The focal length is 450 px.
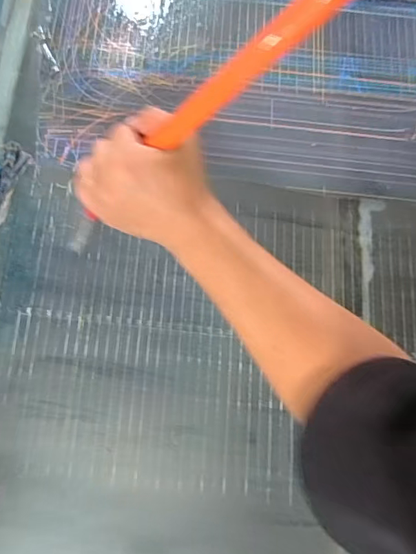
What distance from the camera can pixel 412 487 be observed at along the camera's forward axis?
23.4cm

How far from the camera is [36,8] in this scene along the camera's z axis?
48.2 cm

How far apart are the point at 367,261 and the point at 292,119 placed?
17.2 cm

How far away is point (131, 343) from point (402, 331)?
268 millimetres

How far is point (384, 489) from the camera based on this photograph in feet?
0.783

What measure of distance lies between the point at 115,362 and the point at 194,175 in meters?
0.199

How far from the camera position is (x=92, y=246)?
446mm

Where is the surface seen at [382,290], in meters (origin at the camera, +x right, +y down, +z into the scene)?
(0.171, 0.009, 0.493)

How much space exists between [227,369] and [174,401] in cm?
5.9

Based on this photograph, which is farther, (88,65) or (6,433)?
(88,65)

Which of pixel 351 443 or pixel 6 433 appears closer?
pixel 351 443

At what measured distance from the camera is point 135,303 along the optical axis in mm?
447

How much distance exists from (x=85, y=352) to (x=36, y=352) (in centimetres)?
4.7

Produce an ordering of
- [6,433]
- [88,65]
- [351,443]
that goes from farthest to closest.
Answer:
[88,65]
[6,433]
[351,443]

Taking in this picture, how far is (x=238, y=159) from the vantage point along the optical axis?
1.604 feet

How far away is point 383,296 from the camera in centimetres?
49.1

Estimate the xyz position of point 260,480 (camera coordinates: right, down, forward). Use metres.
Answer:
(0.041, 0.180, 0.443)

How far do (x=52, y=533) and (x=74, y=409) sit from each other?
10.2 centimetres

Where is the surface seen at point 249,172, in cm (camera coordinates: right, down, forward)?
(4.1, -11.6, 49.0)

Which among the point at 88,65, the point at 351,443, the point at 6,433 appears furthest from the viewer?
the point at 88,65

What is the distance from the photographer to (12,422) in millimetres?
410

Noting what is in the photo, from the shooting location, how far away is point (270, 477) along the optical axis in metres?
0.445
